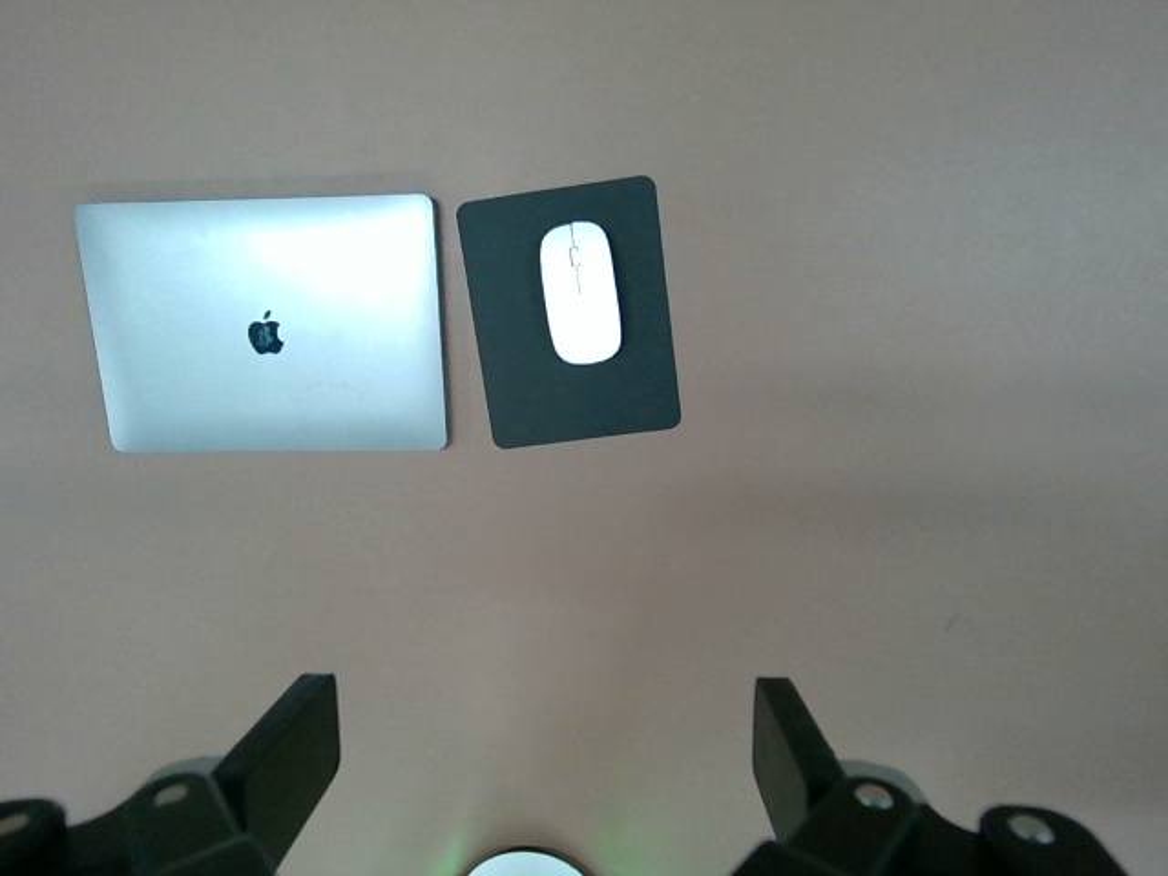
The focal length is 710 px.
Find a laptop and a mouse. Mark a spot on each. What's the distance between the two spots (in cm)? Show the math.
Laptop: pixel (265, 323), depth ≈ 59.7 cm
Mouse: pixel (577, 274), depth ≈ 56.9 cm
Offset in the image plane ≈ 26.7 cm
Depth offset = 59.7 - 56.9 = 2.8 cm
Distance = sqrt(offset in the image plane^2 + depth offset^2) = sqrt(26.7^2 + 2.8^2) = 26.8 cm
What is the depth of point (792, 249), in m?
0.574
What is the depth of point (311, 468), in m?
0.626
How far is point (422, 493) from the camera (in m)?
0.627
